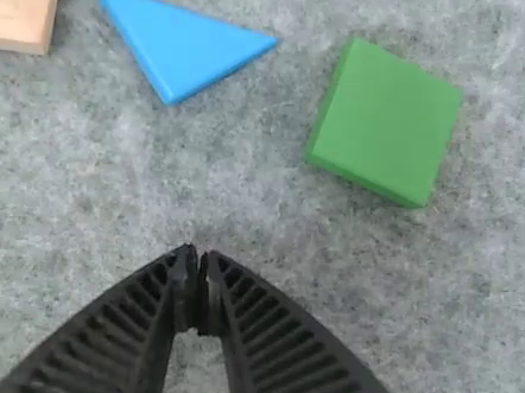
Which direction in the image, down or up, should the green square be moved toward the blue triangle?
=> Up.
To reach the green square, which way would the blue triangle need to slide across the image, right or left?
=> Right.
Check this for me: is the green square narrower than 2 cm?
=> No.
